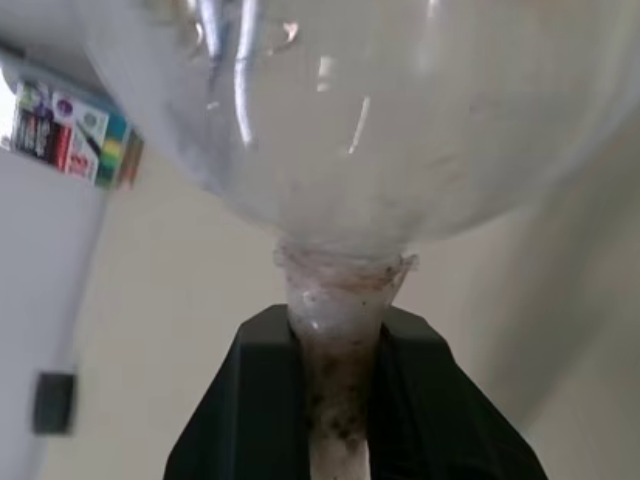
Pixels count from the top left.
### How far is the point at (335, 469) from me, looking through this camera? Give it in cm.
8 cm

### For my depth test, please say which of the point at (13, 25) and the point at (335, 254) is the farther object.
The point at (13, 25)

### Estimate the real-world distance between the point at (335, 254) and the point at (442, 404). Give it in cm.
2 cm

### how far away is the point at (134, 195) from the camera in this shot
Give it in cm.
52 cm

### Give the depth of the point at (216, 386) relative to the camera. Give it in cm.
7 cm

